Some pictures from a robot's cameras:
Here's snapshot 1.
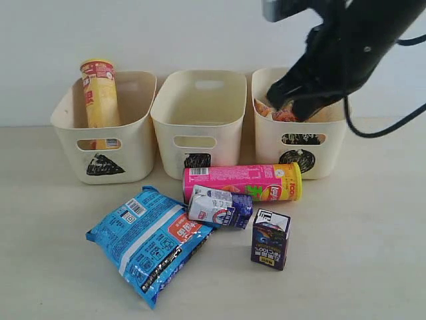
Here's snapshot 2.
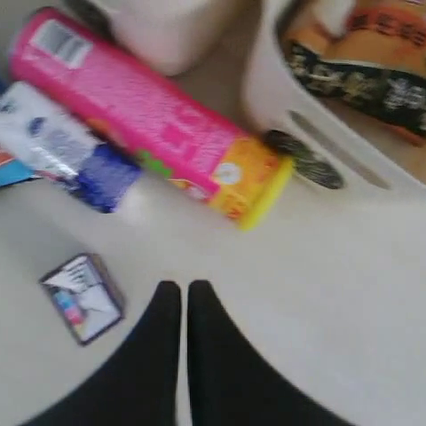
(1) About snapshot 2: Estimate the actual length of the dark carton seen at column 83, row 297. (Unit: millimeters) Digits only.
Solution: 48
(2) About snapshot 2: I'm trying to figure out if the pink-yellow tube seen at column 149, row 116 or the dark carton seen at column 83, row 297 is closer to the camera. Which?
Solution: dark carton
